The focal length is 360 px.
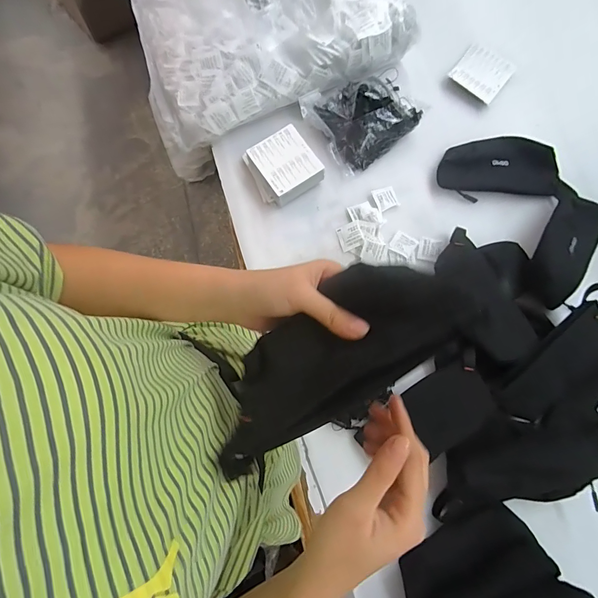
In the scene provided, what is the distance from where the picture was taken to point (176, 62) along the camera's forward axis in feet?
2.003

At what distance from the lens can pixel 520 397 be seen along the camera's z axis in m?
0.495

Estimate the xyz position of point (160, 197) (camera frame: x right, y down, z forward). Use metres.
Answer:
(-0.570, -0.418, 1.498)

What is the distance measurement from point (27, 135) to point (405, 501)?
212.5 centimetres

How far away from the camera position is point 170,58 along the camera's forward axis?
2.021ft

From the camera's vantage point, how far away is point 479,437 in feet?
1.604

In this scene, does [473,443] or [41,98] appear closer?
[473,443]

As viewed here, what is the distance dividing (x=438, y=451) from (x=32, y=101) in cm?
215.0

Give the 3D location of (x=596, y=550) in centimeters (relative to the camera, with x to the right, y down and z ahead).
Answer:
(44.7, 37.8, 54.5)

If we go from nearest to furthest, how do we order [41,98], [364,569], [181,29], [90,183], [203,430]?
[364,569], [203,430], [181,29], [90,183], [41,98]

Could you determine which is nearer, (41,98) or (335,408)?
(335,408)

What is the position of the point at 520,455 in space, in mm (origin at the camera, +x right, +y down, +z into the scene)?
(280, 198, 459)

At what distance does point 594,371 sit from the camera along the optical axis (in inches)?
20.11

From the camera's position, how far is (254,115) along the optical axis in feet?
2.050

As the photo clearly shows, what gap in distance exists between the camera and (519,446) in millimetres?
464

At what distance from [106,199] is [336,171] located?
120.3 cm

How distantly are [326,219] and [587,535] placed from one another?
2.094 feet

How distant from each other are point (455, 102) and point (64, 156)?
165.9cm

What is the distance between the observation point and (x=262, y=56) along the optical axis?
583 millimetres

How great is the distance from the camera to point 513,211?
0.606m

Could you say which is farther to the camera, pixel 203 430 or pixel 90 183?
pixel 90 183

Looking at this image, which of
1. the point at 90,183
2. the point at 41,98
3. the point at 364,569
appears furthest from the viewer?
the point at 41,98

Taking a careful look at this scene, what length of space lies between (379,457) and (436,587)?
35.8 centimetres
